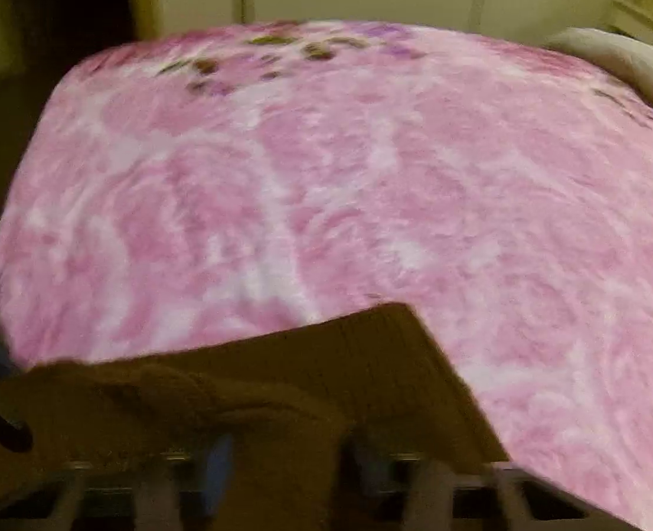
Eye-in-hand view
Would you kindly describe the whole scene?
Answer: A pink and white blanket covers a broad surface that looks like a bed, with some purple and dark green details near its far edge. A brown knitted-looking cloth lies in the foreground, with parts of a dark gripper along the bottom of the view. Pale cabinet-like panels and a dark area are visible in the background, and a light-coloured object that may be a pillow is at the upper right.
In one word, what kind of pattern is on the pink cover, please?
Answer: Floral
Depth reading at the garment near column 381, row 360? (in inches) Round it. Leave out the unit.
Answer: 7
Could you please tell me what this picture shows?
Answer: It shows a brown piece of fabric in front of a robot gripper, on a bed-like surface covered by a pink and white patterned blanket.
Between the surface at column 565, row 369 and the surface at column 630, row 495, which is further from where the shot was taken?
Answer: surface at column 565, row 369
